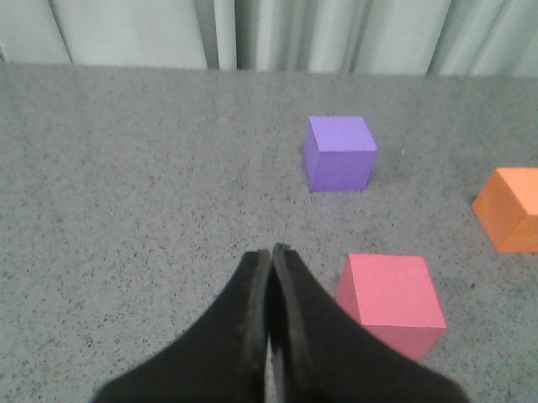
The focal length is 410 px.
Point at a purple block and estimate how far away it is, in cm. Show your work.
Location: (340, 149)
Endpoints: (340, 116), (340, 190)
Size in the image = 190 - 116 = 74 px
True size ~ 8.1 cm
Distance = focal length * true size / size in the image = 410 * 8.1 / 74 = 44.9 cm
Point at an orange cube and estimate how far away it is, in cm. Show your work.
Location: (505, 206)
Endpoints: (505, 168), (505, 252)
Size in the image = 252 - 168 = 84 px
True size ~ 8.1 cm
Distance = focal length * true size / size in the image = 410 * 8.1 / 84 = 39.5 cm
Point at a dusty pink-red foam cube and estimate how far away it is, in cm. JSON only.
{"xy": [385, 291], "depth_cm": 30.0}
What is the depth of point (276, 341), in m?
0.099
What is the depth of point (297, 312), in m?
0.083
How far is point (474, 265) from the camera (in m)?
0.393
